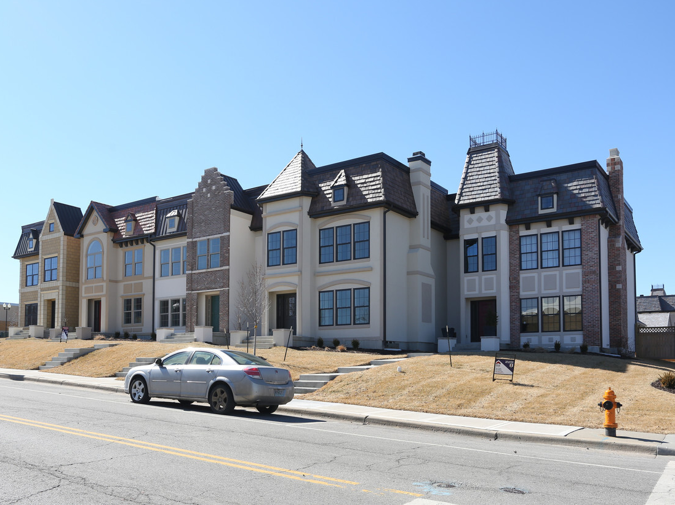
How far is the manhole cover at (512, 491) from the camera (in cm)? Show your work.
Edges: (500, 488), (527, 492)
Real size: about 31.8 cm
Size in pixels = sqrt((527 - 500)^2 + (492 - 488)^2) = 27 px
Focal length: about 650 px
Distance from the camera = focal length * real size / size in pixels = 650 * 31.8 / 27 = 765.6 cm
